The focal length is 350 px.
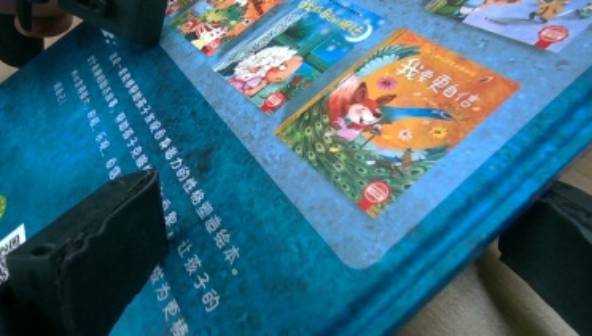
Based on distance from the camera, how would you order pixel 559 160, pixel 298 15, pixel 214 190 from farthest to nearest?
pixel 298 15, pixel 214 190, pixel 559 160

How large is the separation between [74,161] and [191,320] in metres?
0.079

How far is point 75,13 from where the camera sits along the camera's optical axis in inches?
5.44

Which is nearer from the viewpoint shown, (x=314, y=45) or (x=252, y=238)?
(x=252, y=238)

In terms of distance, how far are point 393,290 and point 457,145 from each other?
3.4 centimetres

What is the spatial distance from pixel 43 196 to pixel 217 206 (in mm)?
70

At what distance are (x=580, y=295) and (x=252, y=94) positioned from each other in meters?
0.090

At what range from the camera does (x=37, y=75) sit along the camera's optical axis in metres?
0.174

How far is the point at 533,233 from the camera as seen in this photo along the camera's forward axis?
0.073 m

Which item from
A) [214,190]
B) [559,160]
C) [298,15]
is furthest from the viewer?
[298,15]

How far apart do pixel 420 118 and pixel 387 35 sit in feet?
0.101

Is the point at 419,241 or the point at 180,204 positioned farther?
the point at 180,204

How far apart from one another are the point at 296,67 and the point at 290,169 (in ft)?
0.114

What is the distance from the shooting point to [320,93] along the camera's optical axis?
9.5cm

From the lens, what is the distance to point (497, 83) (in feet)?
0.259

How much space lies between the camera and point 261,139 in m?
0.095

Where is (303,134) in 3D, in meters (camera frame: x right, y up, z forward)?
(0.002, 0.009, 0.091)

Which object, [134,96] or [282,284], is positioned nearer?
[282,284]

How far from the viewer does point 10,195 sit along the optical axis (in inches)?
4.96

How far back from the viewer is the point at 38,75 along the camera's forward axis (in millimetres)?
174

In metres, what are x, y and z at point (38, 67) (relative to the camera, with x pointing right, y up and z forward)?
(-0.133, 0.052, 0.177)

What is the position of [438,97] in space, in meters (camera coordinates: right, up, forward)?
(0.034, 0.017, 0.082)

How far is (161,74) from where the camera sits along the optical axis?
0.132 m
